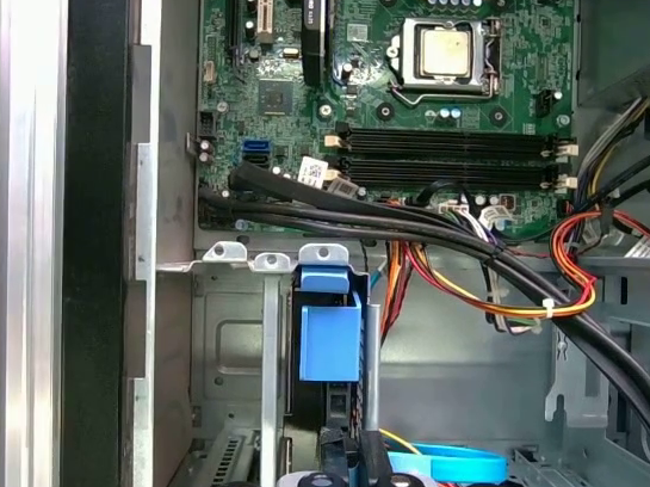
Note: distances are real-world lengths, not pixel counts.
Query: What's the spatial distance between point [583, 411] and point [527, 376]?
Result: 5.9 cm
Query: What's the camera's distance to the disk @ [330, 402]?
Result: 16.7 cm
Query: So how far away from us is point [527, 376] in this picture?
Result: 32.4 cm
